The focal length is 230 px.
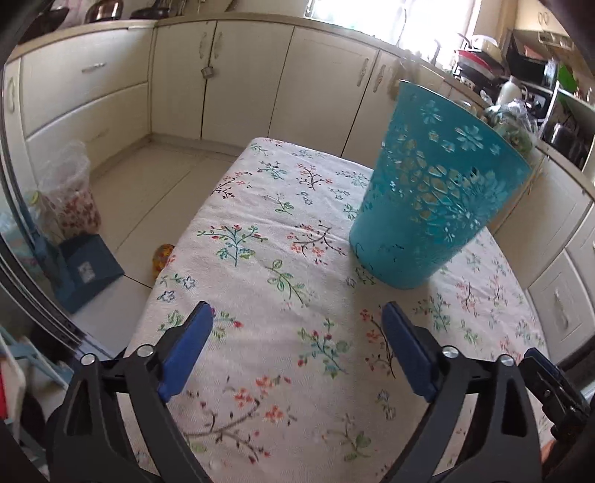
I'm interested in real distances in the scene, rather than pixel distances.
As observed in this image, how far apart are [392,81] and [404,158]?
3.079 feet

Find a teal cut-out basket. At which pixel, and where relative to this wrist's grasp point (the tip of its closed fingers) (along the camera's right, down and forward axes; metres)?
(435, 200), offset (0.094, -0.062, 0.002)

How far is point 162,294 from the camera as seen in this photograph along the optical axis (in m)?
0.136

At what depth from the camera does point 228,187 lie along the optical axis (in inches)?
9.21

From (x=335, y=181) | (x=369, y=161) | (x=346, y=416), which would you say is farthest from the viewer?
(x=369, y=161)

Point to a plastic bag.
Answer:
(70, 189)

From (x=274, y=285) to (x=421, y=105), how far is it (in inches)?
6.50

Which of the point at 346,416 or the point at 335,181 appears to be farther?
the point at 335,181

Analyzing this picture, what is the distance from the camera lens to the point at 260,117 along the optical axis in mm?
972

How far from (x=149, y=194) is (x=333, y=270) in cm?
93.2

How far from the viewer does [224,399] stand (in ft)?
0.336

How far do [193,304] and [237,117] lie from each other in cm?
108.8

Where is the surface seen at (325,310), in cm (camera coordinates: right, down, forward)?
(2.3, 5.2, 16.5)

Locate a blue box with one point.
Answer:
[87, 271]

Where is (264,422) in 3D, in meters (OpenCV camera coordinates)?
(-0.017, 0.102, 0.098)

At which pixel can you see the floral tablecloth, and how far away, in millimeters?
(282,371), 124 millimeters

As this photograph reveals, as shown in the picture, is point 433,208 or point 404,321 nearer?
point 404,321

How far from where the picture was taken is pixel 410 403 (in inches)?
4.71

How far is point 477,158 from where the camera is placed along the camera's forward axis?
99 mm

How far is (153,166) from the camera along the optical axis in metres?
0.955

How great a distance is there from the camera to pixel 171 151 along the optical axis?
1.082 metres
